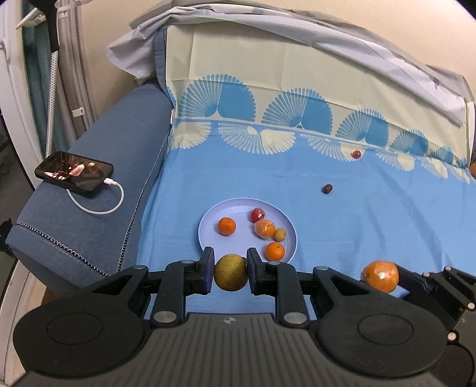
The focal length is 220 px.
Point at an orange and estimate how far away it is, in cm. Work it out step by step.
Position in the image: (227, 226)
Edges: (217, 226), (236, 226)
Apparent span = 236 − 217 = 19 px
Physical span ≈ 3.7 cm
Depth = focal length × physical span ÷ apparent span = 220 × 3.7 ÷ 19 = 42.8 cm
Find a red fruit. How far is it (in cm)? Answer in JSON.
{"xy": [256, 214], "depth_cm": 47.2}
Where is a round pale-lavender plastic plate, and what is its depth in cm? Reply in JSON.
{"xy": [237, 208], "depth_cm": 49.7}
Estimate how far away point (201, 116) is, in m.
0.719
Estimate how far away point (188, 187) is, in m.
0.549
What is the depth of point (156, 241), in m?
0.420
